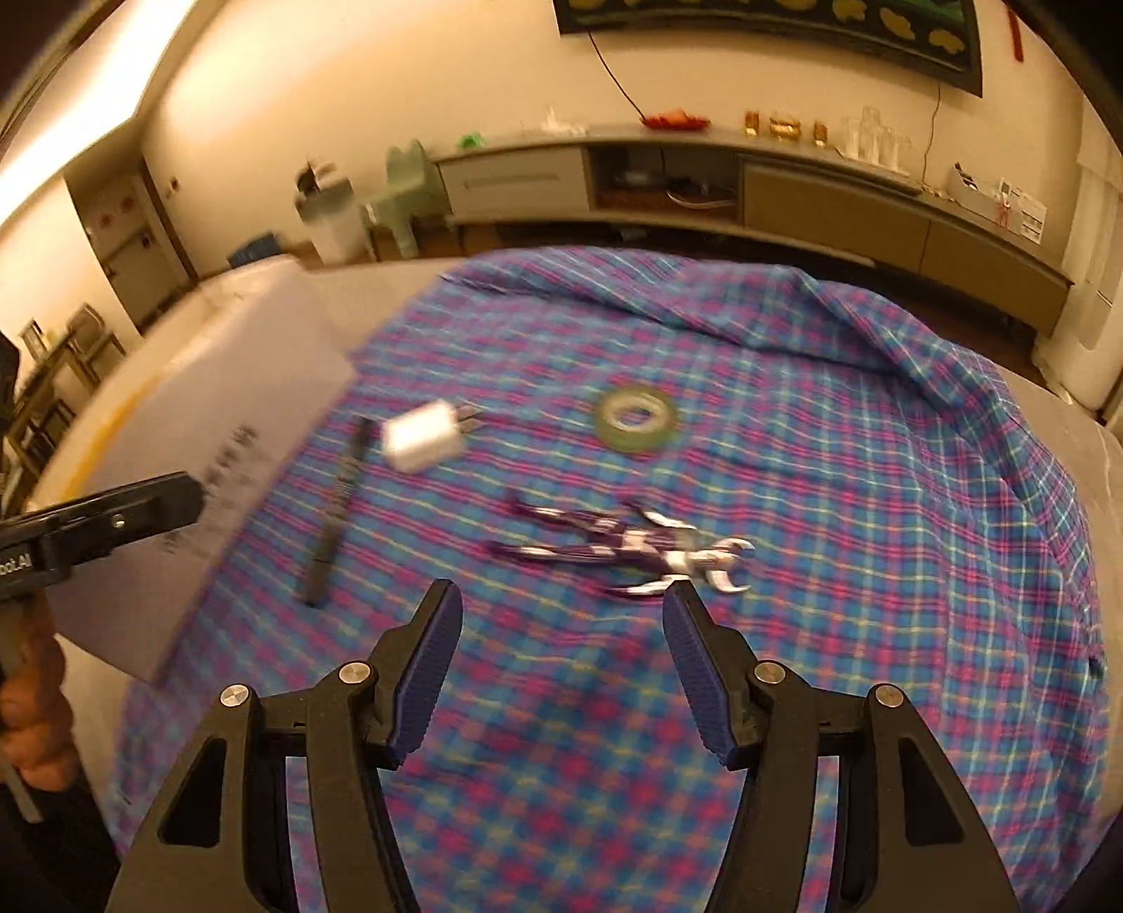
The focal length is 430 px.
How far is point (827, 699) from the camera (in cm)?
6.6
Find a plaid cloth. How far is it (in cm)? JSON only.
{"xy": [921, 556], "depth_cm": 16.6}
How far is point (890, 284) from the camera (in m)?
1.058
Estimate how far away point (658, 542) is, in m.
0.193
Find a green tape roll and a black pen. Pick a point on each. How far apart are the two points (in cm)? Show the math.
Green tape roll: at (649, 432), depth ≈ 24.2 cm
Black pen: at (321, 565), depth ≈ 21.7 cm
Gap across the image ≈ 20.2 cm
Depth gap = 24.2 - 21.7 = 2.5 cm
Total distance = sqrt(gap across the image^2 + depth gap^2) = sqrt(20.2^2 + 2.5^2) = 20.4 cm
